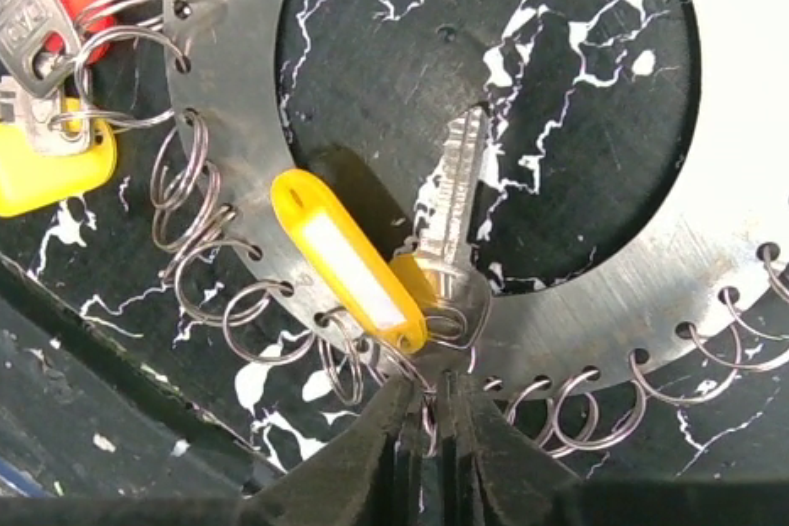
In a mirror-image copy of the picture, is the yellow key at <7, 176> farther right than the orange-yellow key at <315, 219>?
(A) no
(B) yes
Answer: (B)
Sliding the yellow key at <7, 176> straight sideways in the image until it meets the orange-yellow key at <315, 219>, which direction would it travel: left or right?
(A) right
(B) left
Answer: (A)
